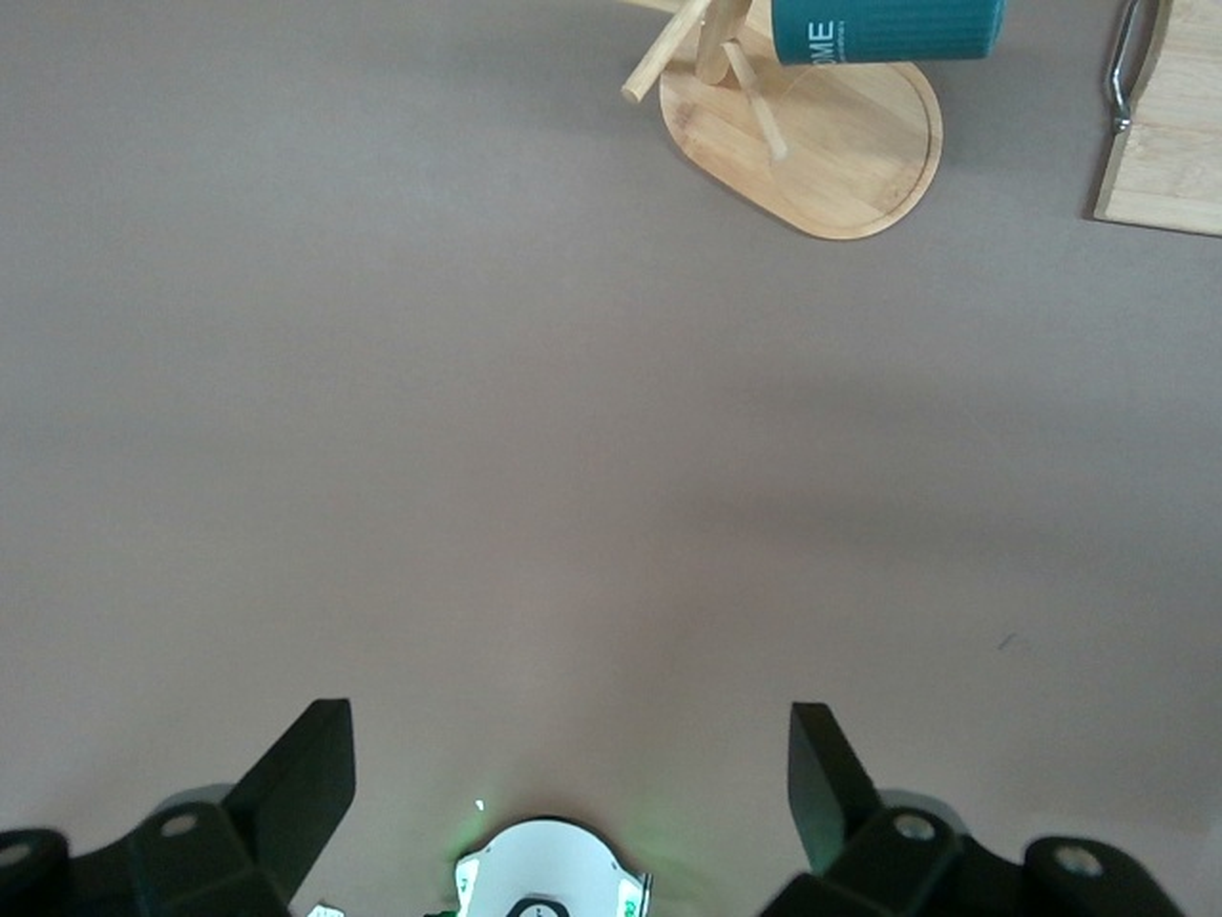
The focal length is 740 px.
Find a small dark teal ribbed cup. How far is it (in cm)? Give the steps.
Position in the image: (812, 29)
Edge pixels: (774, 32), (999, 32)
Size in the image = 999 - 774 = 225 px
True size: about 9.8 cm
Depth = focal length * true size / size in the image = 740 * 9.8 / 225 = 32.2 cm
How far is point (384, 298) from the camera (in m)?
0.605
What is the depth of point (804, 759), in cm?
13.9
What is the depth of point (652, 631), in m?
0.673
